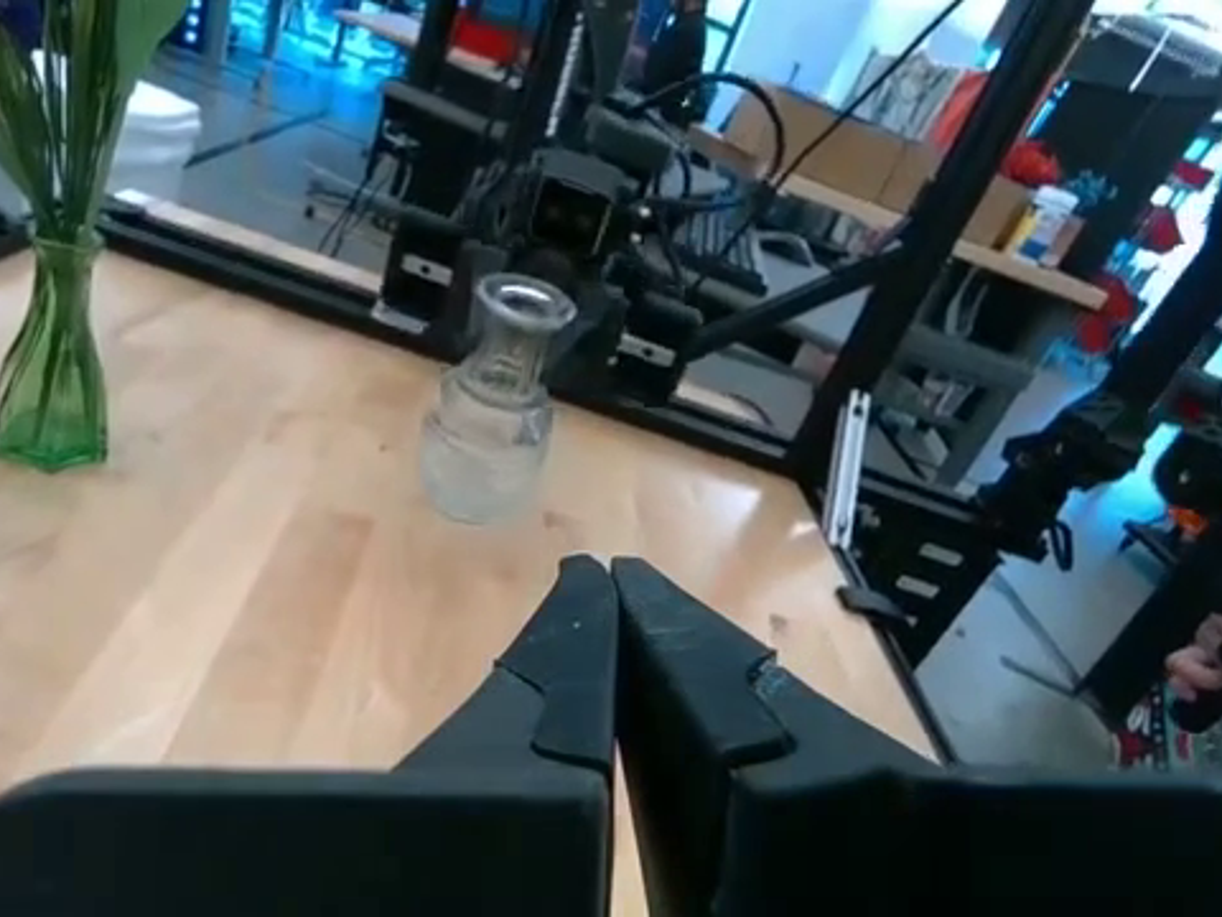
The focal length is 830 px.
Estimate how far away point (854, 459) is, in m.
0.758
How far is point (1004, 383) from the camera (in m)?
2.880
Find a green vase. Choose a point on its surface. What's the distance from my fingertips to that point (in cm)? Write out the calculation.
Where the fingertips would meet: at (604, 610), depth ≈ 11.0 cm
Green vase: at (49, 411), depth ≈ 44.5 cm
Ahead = object depth - fingertip depth = 44.5 - 11.0 = 33.5 cm
Right of the fingertips ≈ -27.0 cm
Down from the fingertips ≈ -4.9 cm
Total distance = √(ahead² + right² + down²) = √(33.5² + (-27.0)² + (-4.9)²) = 43.3 cm
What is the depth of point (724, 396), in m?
0.937
